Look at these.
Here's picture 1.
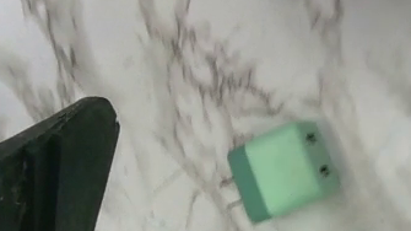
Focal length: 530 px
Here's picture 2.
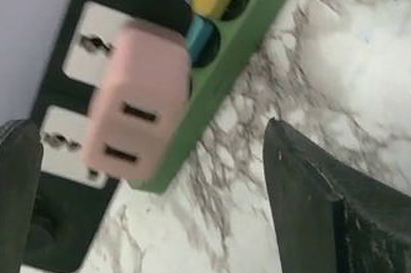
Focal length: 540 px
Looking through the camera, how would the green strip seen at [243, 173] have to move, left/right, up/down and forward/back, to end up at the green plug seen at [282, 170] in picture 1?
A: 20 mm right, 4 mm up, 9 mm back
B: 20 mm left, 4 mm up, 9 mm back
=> A
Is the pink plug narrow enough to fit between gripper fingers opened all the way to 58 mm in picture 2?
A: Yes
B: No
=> A
